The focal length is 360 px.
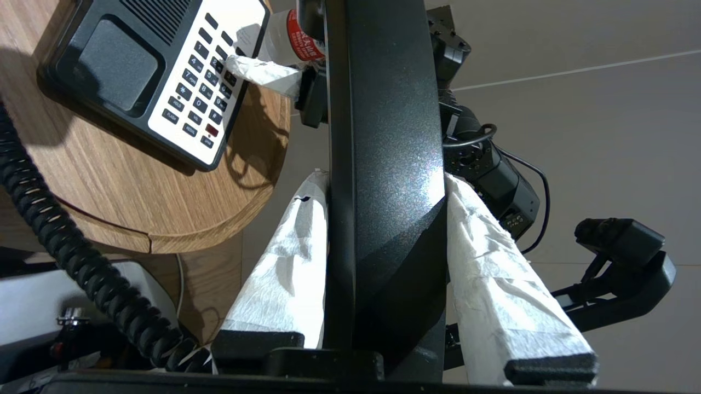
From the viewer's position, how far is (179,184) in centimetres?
35.8

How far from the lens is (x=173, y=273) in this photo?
108.1 centimetres

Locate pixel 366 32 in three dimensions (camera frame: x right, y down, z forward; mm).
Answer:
(4, -49, 102)

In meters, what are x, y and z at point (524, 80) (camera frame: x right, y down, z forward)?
(0.483, -0.343, 1.001)

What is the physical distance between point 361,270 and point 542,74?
108.0cm

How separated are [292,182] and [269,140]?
749mm

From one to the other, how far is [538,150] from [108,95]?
38.75 inches

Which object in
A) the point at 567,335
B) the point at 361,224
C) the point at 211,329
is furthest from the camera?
the point at 211,329

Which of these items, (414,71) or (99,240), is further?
(99,240)

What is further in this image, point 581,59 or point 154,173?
point 581,59

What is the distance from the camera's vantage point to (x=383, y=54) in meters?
0.102

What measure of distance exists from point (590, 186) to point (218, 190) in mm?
915

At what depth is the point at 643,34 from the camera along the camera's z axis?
79.7cm

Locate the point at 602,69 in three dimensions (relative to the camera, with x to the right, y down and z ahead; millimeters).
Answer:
(654, -345, 926)

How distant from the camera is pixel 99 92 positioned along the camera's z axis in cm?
26.4

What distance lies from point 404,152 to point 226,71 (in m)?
0.325

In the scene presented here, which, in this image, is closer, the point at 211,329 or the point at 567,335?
the point at 567,335

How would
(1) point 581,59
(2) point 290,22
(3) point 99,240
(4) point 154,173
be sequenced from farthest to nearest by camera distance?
(1) point 581,59 > (2) point 290,22 > (4) point 154,173 > (3) point 99,240

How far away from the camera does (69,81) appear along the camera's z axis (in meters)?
0.244

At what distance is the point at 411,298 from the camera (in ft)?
0.313

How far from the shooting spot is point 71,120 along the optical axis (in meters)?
0.269

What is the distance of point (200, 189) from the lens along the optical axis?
0.383 metres

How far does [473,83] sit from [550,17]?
0.980 ft
